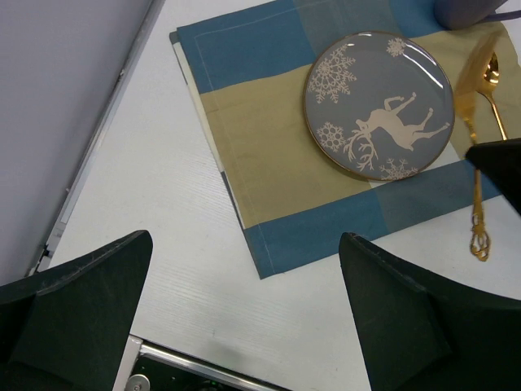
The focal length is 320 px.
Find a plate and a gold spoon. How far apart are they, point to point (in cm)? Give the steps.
Plate: pixel (378, 104), depth: about 44.4 cm
Gold spoon: pixel (491, 69), depth: about 45.3 cm
Difference across the image: about 17.5 cm
Depth difference = 45.3 - 44.4 = 0.9 cm
Straight-line distance = sqrt(difference across the image^2 + depth difference^2) = sqrt(17.5^2 + 0.9^2) = 17.5 cm
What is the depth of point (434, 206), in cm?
43.3
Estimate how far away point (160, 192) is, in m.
0.419
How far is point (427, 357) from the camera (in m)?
0.073
